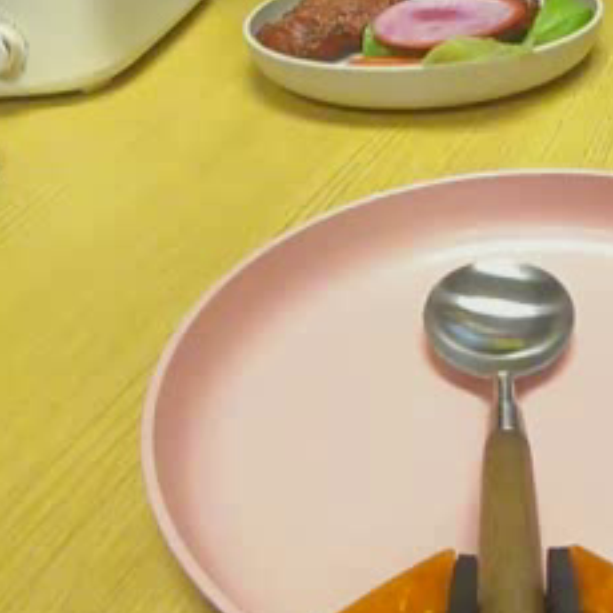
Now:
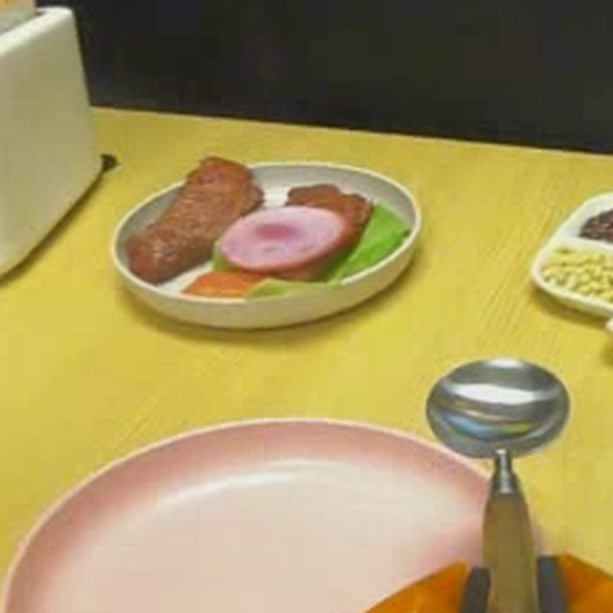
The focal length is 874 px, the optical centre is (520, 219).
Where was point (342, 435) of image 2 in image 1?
[565, 192]
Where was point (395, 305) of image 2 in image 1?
[582, 88]
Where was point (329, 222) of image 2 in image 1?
[495, 5]
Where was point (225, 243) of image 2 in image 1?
[379, 27]
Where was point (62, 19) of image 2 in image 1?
out of view
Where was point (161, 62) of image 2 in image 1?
out of view
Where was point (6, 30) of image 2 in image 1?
out of view
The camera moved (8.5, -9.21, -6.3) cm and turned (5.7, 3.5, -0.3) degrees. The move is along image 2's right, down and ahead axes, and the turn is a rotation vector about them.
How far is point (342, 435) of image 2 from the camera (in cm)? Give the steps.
In image 1: (565, 192)
Lens distortion: too large to triangulate
Depth by eye ≈ 38.0 cm
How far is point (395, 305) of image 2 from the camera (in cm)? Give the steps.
In image 1: (582, 88)
Lens distortion: too large to triangulate
Depth by eye ≈ 54.6 cm
